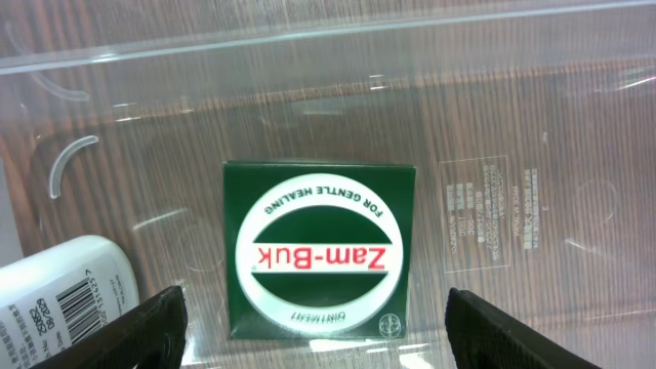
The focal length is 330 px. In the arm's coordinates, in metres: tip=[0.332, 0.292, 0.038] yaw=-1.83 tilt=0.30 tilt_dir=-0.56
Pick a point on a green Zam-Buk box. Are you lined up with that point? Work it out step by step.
Green Zam-Buk box: at (320, 215)
Where the gripper would land: (319, 278)
Error right in the image ≈ -0.001 m
Error up in the image ≈ 0.022 m
Image right, in the arm's axes = (cos(yaw), sin(yaw)) = (cos(-1.83), sin(-1.83)) = (-0.256, -0.967)
Image up, in the arm's axes = (-sin(yaw), cos(yaw)) = (0.967, -0.256)
Move = error right × image right + error up × image up = -0.001 × (-0.256, -0.967) + 0.022 × (0.967, -0.256) = (0.022, -0.005) m
Target = tip + move = (0.332, 0.292) + (0.022, -0.005) = (0.354, 0.287) m
Length of the move = √(0.022² + (-0.005)²) = 0.023 m
Lined up (within 0.02 m)? 0.023 ≥ 0.02, so no
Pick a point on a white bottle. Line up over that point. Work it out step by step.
White bottle: at (69, 286)
Where the gripper would land: (319, 278)
Error right in the image ≈ -0.082 m
Error up in the image ≈ -0.001 m
Image right, in the arm's axes = (cos(yaw), sin(yaw)) = (cos(-1.83), sin(-1.83)) = (-0.256, -0.967)
Image up, in the arm's axes = (-sin(yaw), cos(yaw)) = (0.967, -0.256)
Move = error right × image right + error up × image up = -0.082 × (-0.256, -0.967) + (-0.001) × (0.967, -0.256) = (0.020, 0.080) m
Target = tip + move = (0.332, 0.292) + (0.020, 0.080) = (0.352, 0.372) m
Length of the move = √(0.020² + 0.080²) = 0.082 m
Lined up before the move (within 0.02 m)? 0.082 ≥ 0.02, so no
